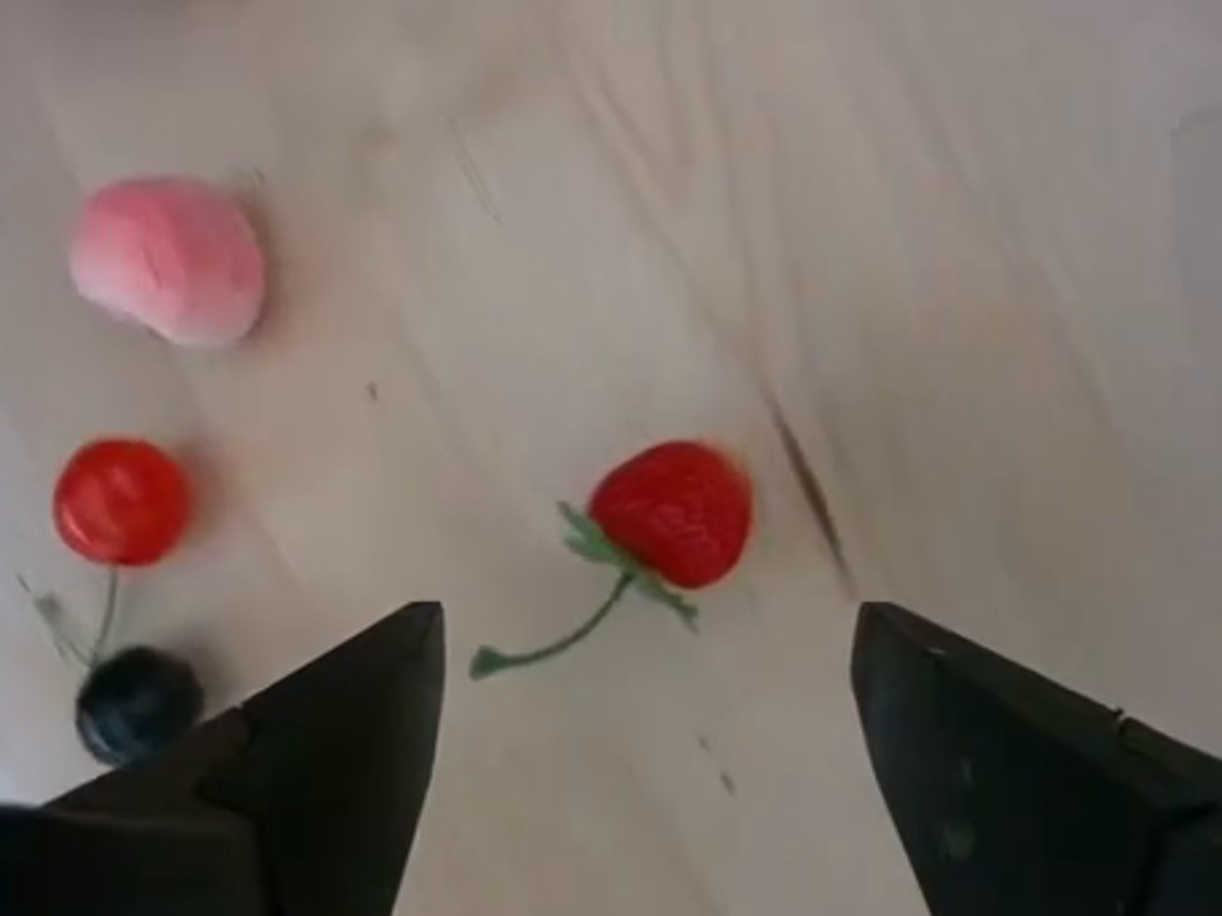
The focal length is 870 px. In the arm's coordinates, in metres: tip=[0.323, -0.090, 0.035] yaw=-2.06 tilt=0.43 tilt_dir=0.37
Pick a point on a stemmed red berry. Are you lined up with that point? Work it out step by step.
Stemmed red berry: at (675, 511)
Where the gripper would land: (716, 588)
Error right in the image ~ -0.004 m
Error up in the image ~ 0.015 m
Image right, in the arm's axes = (cos(yaw), sin(yaw)) = (cos(-2.06), sin(-2.06)) = (-0.470, -0.883)
Image up, in the arm's axes = (-sin(yaw), cos(yaw)) = (0.883, -0.470)
Move = error right * image right + error up * image up = -0.004 * (-0.470, -0.883) + 0.015 * (0.883, -0.470) = (0.015, -0.004) m
Target = tip + move = (0.323, -0.090) + (0.015, -0.004) = (0.338, -0.094) m
Distance to move = sqrt(0.015**2 + (-0.004)**2) = 0.016 m
Lined up (within 0.02 m)? 0.016 < 0.02, so yes
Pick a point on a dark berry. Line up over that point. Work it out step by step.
Dark berry: at (135, 702)
Where the gripper would land: (716, 588)
Error right in the image ~ -0.112 m
Error up in the image ~ -0.026 m
Image right, in the arm's axes = (cos(yaw), sin(yaw)) = (cos(-2.06), sin(-2.06)) = (-0.470, -0.883)
Image up, in the arm's axes = (-sin(yaw), cos(yaw)) = (0.883, -0.470)
Move = error right * image right + error up * image up = -0.112 * (-0.470, -0.883) + (-0.026) * (0.883, -0.470) = (0.030, 0.111) m
Target = tip + move = (0.323, -0.090) + (0.030, 0.111) = (0.353, 0.021) m
Distance to move = sqrt(0.030**2 + 0.111**2) = 0.115 m
Lined up already (within 0.02 m)? 0.115 >= 0.02, so no
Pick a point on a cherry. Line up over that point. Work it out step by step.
Cherry: at (122, 503)
Where the gripper would land: (716, 588)
Error right in the image ~ -0.110 m
Error up in the image ~ 0.014 m
Image right, in the arm's axes = (cos(yaw), sin(yaw)) = (cos(-2.06), sin(-2.06)) = (-0.470, -0.883)
Image up, in the arm's axes = (-sin(yaw), cos(yaw)) = (0.883, -0.470)
Move = error right * image right + error up * image up = -0.110 * (-0.470, -0.883) + 0.014 * (0.883, -0.470) = (0.064, 0.091) m
Target = tip + move = (0.323, -0.090) + (0.064, 0.091) = (0.387, 0.001) m
Distance to move = sqrt(0.064**2 + 0.091**2) = 0.111 m
Lined up already (within 0.02 m)? 0.111 >= 0.02, so no
